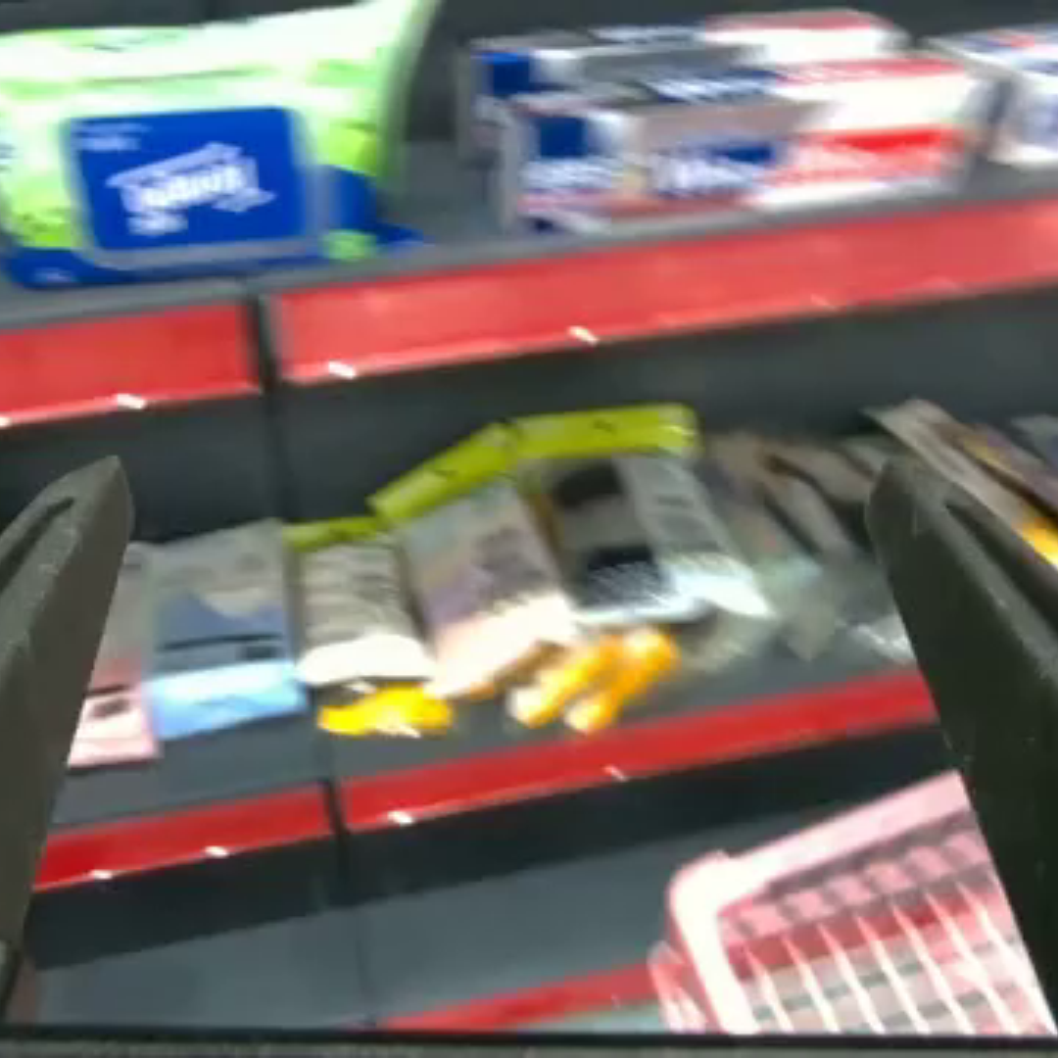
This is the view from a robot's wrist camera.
the box at (759, 136) measured width	63 mm
camera range to the green wipes pack at (177, 145)	405 mm
